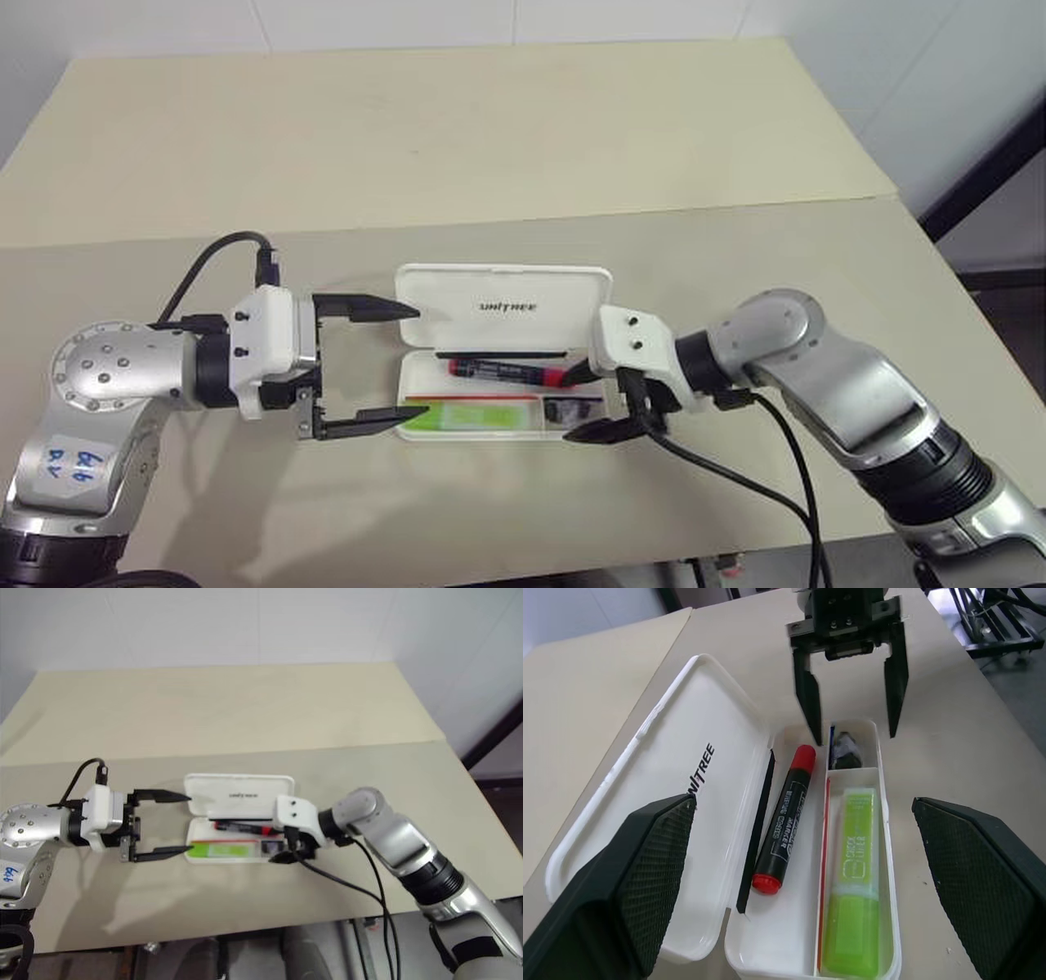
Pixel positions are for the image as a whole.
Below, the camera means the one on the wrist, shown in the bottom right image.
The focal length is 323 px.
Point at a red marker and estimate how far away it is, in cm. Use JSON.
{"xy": [784, 821], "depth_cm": 21.4}
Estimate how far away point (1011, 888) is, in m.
0.061
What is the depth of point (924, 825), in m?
0.098
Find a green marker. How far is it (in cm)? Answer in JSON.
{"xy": [851, 891], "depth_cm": 17.3}
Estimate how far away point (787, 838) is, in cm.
20.7
